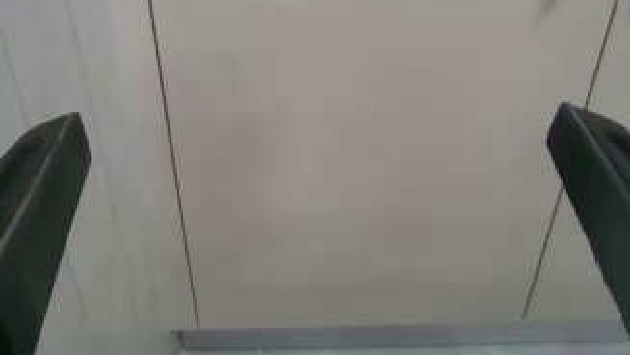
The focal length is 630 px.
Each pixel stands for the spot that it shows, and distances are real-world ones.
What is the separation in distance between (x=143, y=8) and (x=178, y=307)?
39.2 centimetres

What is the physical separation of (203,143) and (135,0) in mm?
175

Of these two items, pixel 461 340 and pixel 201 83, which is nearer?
pixel 201 83

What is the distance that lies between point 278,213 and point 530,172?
286 mm

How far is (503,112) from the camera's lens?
66.1cm

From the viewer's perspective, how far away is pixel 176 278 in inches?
29.80

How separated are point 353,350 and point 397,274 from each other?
7.37 inches

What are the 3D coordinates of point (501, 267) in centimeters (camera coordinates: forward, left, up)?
(81.3, -23.3, -11.2)

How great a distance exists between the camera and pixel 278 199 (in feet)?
2.359

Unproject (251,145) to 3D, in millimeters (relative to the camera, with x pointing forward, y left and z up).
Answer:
(673, 70, 35)

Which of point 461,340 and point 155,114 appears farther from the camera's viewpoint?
point 461,340

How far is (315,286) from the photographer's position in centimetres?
79.5

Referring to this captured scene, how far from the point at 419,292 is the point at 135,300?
365 millimetres

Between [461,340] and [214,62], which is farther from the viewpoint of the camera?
[461,340]

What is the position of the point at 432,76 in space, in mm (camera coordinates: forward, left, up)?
(632, -115, 101)

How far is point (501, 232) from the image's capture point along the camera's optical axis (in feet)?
2.561

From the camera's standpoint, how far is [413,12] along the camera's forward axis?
58.3 cm

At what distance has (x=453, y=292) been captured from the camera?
83.0 centimetres

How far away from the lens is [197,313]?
791mm

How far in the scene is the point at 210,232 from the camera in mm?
730

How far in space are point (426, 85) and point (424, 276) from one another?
0.277 m
